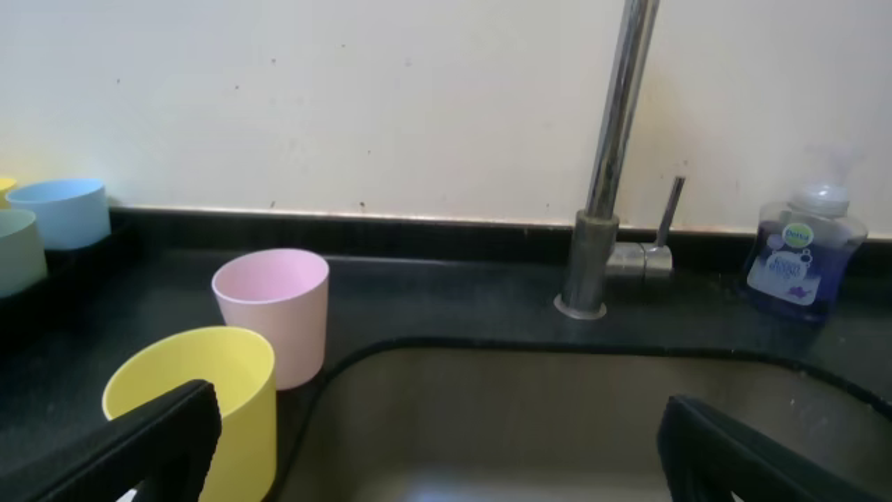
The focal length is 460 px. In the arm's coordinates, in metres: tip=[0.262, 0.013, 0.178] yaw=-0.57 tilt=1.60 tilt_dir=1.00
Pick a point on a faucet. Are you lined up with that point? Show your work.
Faucet: at (613, 155)
Where the gripper would land, going straight down: below the picture
Gap right in the picture ≈ 0.130 m
Gap up in the picture ≈ 0.289 m
Picture right, in the arm's axes = (cos(yaw), sin(yaw)) = (cos(-0.57), sin(-0.57)) = (0.842, -0.540)
Picture up, in the arm's axes = (-sin(yaw), cos(yaw)) = (0.540, 0.842)
Move = gap right * picture right + gap up * picture up = 0.130 * (0.842, -0.540) + 0.289 * (0.540, 0.842) = (0.266, 0.173) m
Goal = tip + move = (0.262, 0.013) + (0.266, 0.173) = (0.528, 0.186) m
Length of the move = sqrt(0.266^2 + 0.173^2) = 0.317 m
Lined up (within 0.02 m)? 0.317 >= 0.02, so no
